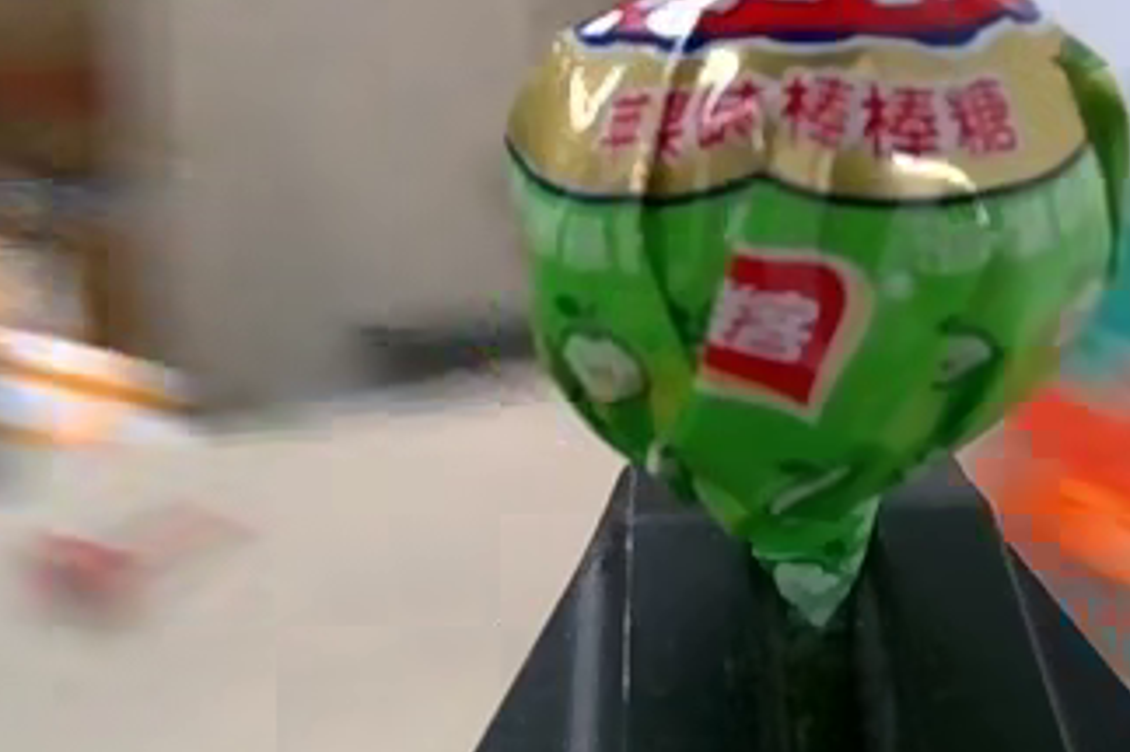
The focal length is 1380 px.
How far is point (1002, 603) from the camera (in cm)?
7.1
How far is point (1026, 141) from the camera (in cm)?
6.5
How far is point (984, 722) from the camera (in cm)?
6.5
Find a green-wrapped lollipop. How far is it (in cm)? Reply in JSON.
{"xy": [820, 173], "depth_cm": 6.2}
